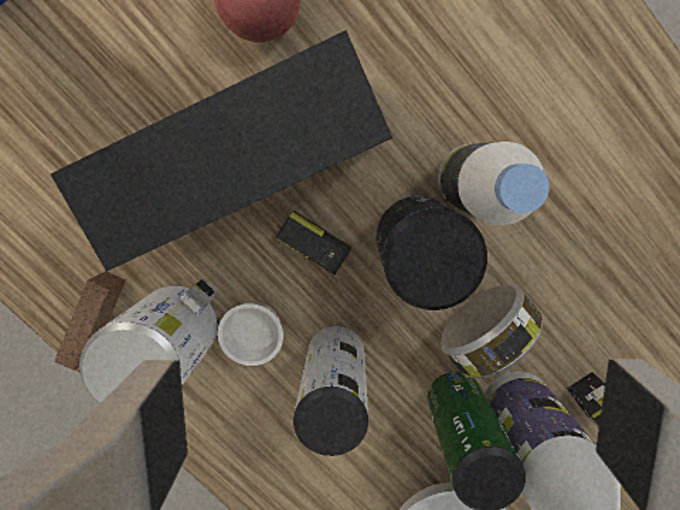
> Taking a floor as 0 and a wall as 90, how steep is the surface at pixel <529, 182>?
0°
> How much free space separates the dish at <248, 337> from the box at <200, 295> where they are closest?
0.7 in
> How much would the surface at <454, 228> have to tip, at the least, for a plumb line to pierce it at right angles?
0°
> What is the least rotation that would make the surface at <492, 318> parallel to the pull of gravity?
1°
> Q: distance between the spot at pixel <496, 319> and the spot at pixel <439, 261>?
3.4 in
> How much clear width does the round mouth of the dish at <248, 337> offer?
2.0 in
